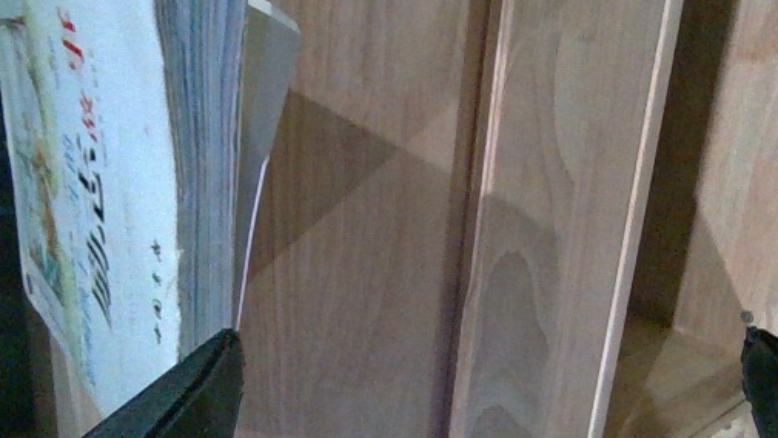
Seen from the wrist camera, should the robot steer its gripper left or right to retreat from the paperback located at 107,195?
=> Right
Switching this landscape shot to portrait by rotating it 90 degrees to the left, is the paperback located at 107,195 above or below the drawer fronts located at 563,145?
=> Below
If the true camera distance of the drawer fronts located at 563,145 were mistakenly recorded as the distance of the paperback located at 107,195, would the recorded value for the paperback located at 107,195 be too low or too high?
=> Too high
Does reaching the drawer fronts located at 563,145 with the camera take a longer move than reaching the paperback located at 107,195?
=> Yes
